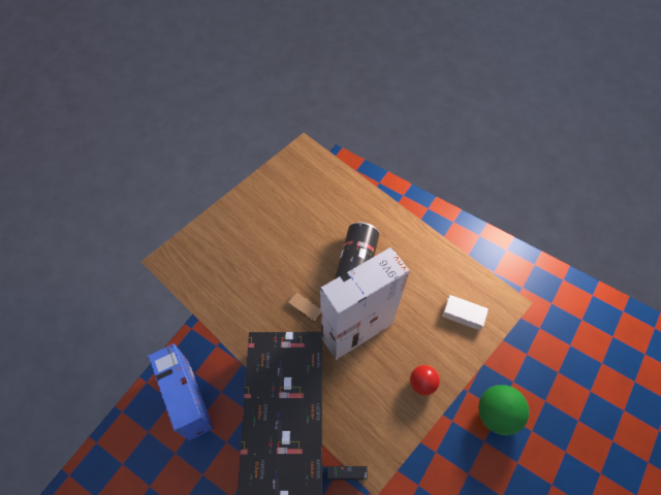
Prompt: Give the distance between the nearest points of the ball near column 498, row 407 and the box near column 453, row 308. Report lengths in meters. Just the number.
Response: 0.093

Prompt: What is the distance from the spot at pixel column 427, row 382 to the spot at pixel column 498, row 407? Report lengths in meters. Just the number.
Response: 0.098

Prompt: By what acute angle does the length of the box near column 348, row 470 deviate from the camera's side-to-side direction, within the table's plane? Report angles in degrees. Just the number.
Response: 0

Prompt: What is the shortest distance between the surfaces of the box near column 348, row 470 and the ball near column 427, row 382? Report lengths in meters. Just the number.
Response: 0.123

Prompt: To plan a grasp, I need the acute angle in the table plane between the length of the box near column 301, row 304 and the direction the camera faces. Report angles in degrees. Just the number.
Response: 54

